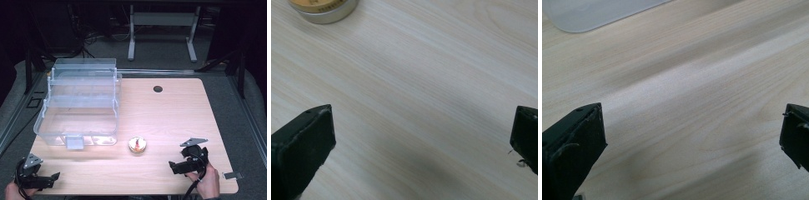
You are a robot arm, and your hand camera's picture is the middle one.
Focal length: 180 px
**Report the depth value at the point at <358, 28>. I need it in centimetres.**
It's about 18.1 centimetres away.

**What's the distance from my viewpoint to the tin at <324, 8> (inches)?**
Around 6.5 inches.

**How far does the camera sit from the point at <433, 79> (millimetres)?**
It's about 164 millimetres away.

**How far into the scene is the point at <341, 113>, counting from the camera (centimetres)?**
It's 15.8 centimetres away.

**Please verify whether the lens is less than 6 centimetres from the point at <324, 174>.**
Nope.

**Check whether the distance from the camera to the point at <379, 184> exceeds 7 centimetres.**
Yep.

